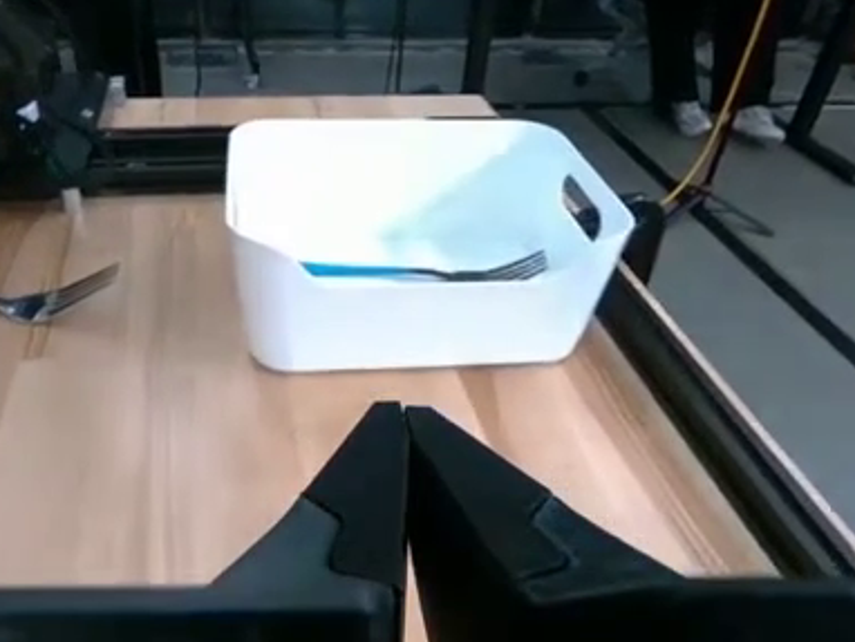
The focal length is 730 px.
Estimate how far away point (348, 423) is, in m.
0.344
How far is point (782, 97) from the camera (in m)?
3.083
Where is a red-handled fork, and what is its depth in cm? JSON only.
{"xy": [32, 307], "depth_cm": 39.7}
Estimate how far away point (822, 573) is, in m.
0.276
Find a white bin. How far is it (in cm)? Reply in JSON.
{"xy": [421, 193], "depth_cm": 45.6}
